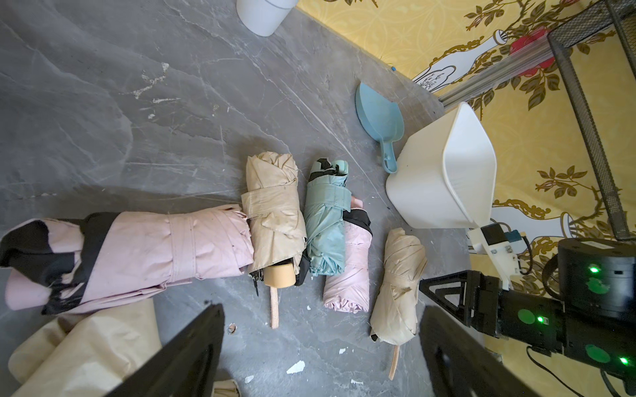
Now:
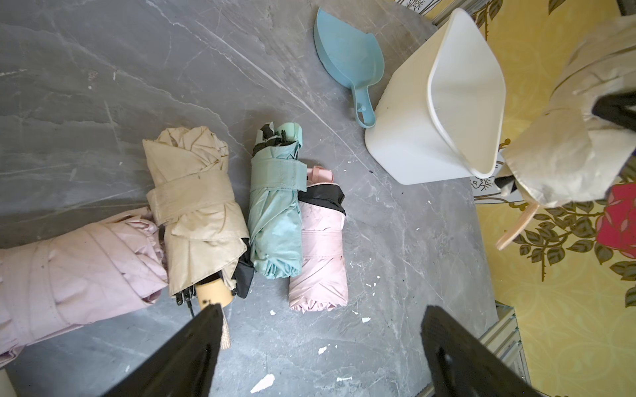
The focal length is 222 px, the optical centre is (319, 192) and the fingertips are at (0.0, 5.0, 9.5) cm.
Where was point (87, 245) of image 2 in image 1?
[214, 221]
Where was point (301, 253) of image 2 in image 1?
[344, 257]
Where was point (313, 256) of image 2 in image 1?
[349, 263]
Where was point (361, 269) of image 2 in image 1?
[376, 287]
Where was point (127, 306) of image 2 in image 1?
[229, 270]
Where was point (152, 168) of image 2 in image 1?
[253, 176]
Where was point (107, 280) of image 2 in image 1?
[224, 248]
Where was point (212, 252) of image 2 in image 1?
[288, 243]
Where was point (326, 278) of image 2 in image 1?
[357, 283]
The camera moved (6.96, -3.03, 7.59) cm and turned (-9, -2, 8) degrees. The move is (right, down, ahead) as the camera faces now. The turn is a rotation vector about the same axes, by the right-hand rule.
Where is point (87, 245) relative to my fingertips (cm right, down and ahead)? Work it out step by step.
Same point in image 1: (214, 221)
Lens distortion: small
With the camera's turn undone = (214, 221) rotated by (9, 2, -8) degrees = (227, 199)
Parallax in x = 227 - 87 = 140 px
Pixels from centre = 227 - 319 = -92 px
Depth = (focal length × move right - pixels from centre × move ahead) / parallax = (222 × 6.96 - (-92) × 7.59) / 140 = (1545.12 - (-698.28)) / 140 = 2243.4 / 140 = 16.0 cm
Right of the camera ≈ -16.7 cm
Down from the camera ≈ 3.6 cm
From the fingertips = (right, down, depth) - fingertips = (-16.7, 3.6, 16.0) - (0.0, 5.0, 9.5) = (-16.7, -1.4, 6.5) cm
Between the fingers? no
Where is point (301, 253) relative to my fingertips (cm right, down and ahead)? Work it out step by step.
Same point in image 1: (344, 257)
Lens distortion: small
With the camera's turn undone = (344, 257) rotated by (9, 2, -8) degrees = (357, 216)
Parallax in x = 357 - 301 = 56 px
Pixels from centre = 357 - 319 = 38 px
Depth = (focal length × move right - pixels from centre × move ahead) / parallax = (222 × 6.96 - 38 × 7.59) / 56 = (1545.12 - 288.42) / 56 = 1256.7 / 56 = 22.4 cm
Right of the camera ≈ -1.7 cm
Down from the camera ≈ 5.8 cm
From the fingertips = (right, down, depth) - fingertips = (-1.7, 5.8, 22.4) - (0.0, 5.0, 9.5) = (-1.7, 0.8, 12.9) cm
Between the fingers? no
